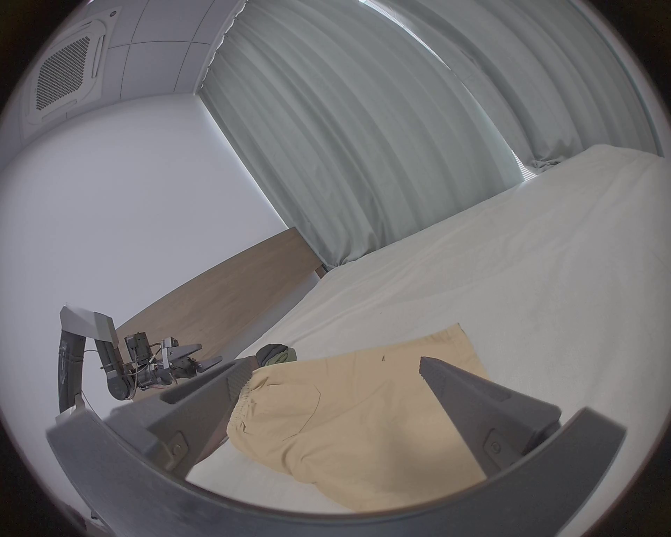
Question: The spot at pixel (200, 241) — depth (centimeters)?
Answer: About 97.6 centimeters from the camera.

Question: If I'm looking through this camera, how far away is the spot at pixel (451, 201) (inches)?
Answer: The camera is 32.8 inches from the spot at pixel (451, 201).

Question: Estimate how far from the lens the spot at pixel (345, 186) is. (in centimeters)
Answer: Around 107.5 centimeters.

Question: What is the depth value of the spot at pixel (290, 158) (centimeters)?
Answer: It's roughly 117.1 centimeters from the lens.

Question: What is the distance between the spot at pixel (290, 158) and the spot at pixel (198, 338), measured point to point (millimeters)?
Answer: My estimate is 1280 millimeters.

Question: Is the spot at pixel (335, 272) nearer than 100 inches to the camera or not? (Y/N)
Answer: Y

